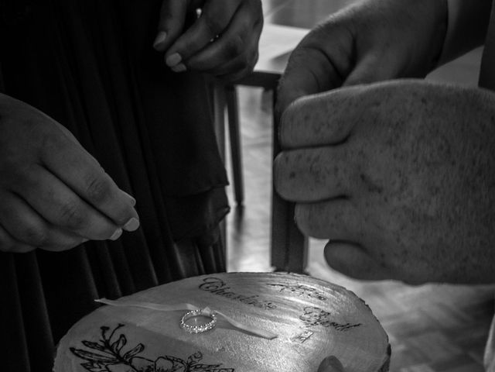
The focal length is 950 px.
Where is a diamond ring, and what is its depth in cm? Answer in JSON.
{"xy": [197, 324], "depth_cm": 55.7}
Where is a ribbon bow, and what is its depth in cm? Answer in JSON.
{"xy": [189, 308], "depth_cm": 57.2}
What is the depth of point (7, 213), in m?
0.562
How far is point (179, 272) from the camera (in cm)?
70.2
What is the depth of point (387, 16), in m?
0.560
